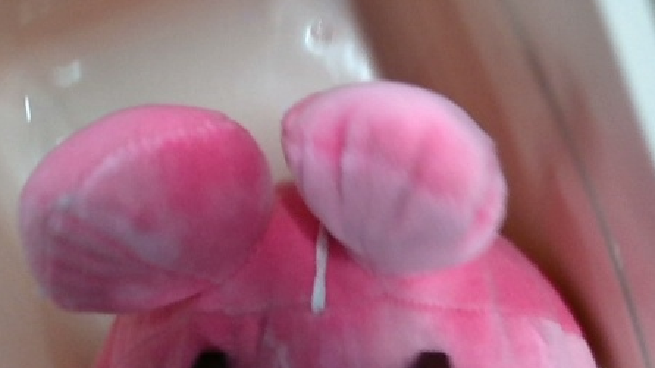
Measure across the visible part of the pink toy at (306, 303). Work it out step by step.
Actual size ≈ 13.1 cm
Edge pixels: (96, 366), (508, 243)
Size in pixels = √((508 - 96)² + (366 - 243)²) = 430 px
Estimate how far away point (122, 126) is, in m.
0.148
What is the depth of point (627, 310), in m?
0.184
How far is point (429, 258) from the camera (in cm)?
15.3
